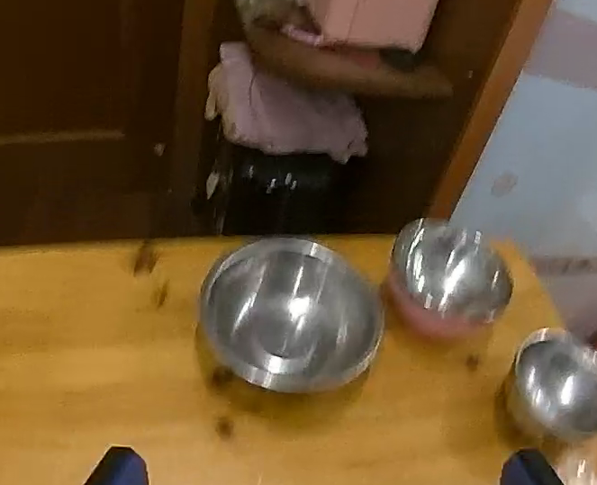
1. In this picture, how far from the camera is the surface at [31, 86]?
About 126.2 cm.
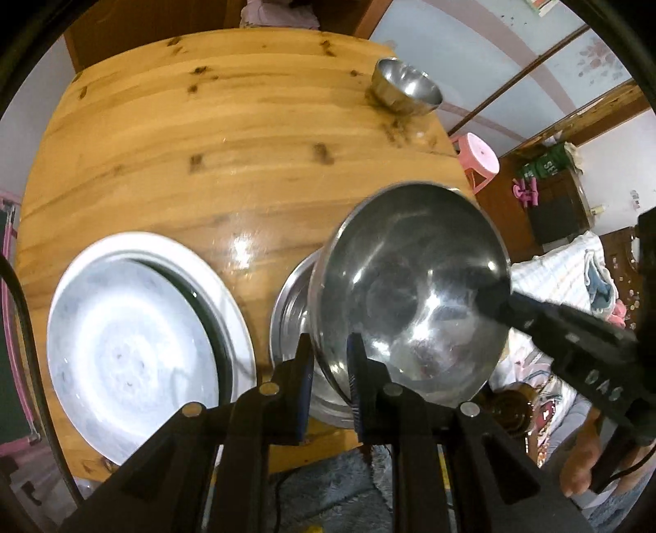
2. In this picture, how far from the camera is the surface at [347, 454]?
About 21.8 cm.
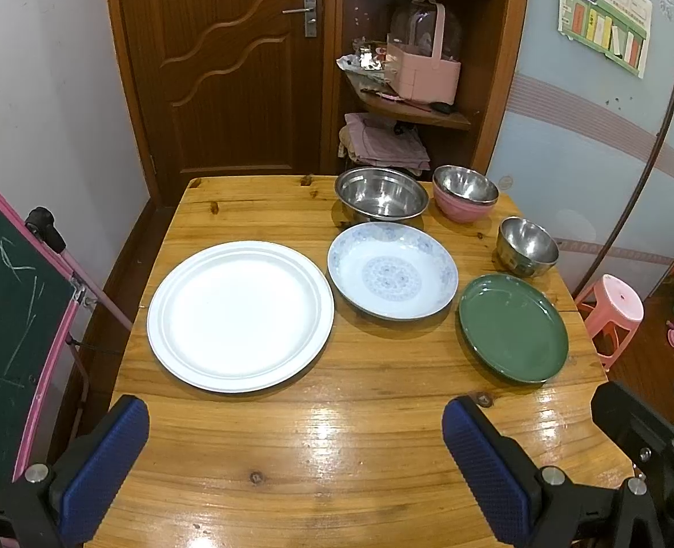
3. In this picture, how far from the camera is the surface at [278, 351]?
About 38.9 cm.
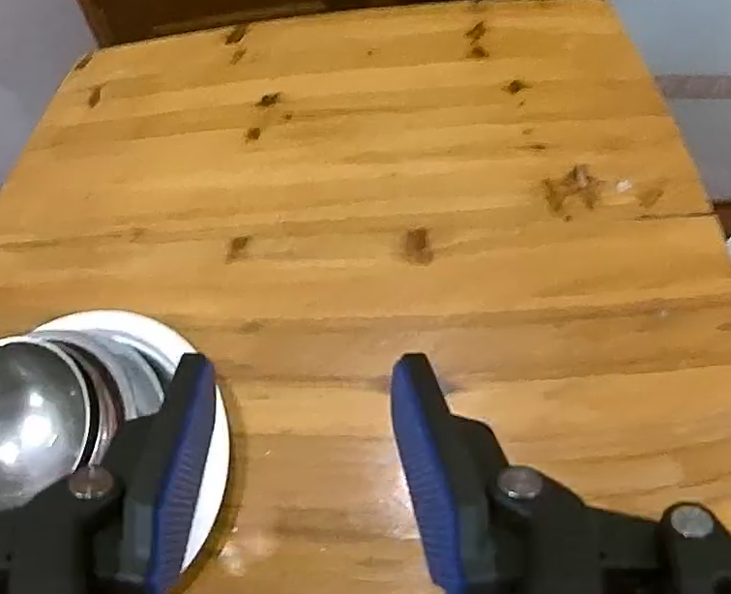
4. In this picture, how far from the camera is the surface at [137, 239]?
About 47.0 cm.
